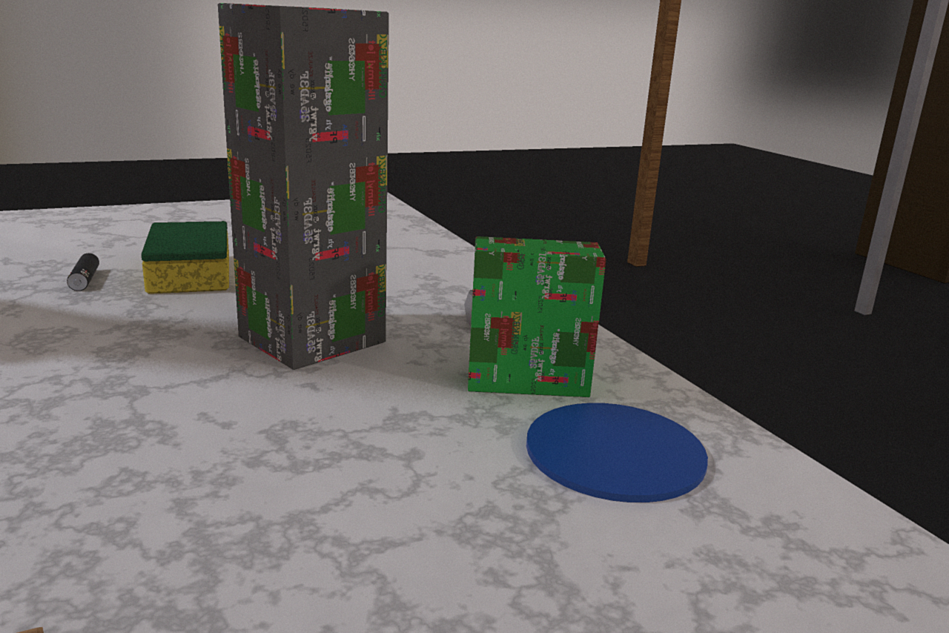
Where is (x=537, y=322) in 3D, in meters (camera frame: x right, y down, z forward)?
(0.035, 0.003, 0.438)

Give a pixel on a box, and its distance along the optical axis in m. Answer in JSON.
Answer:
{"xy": [307, 176], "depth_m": 0.436}

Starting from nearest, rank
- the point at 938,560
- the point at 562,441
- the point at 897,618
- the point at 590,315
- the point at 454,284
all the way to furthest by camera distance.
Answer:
the point at 897,618
the point at 938,560
the point at 562,441
the point at 590,315
the point at 454,284

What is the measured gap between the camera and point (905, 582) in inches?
12.42

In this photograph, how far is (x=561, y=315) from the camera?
436mm

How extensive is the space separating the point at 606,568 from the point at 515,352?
0.511 ft

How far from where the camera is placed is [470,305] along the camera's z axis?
54.3cm

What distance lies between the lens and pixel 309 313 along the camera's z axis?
0.465 meters

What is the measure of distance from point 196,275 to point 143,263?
0.037m

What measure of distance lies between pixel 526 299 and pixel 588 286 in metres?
0.035

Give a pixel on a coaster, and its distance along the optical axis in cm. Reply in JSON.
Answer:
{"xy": [617, 452], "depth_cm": 39.1}

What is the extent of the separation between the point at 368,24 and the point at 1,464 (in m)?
0.288

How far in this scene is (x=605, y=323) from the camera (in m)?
2.377

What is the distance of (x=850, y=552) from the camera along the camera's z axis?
332 millimetres

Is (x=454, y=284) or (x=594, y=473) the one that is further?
(x=454, y=284)

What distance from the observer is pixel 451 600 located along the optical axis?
0.293 m

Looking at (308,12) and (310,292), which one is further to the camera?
(310,292)

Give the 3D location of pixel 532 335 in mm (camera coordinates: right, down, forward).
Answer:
(33, 11, 441)

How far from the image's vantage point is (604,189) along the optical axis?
167.35 inches
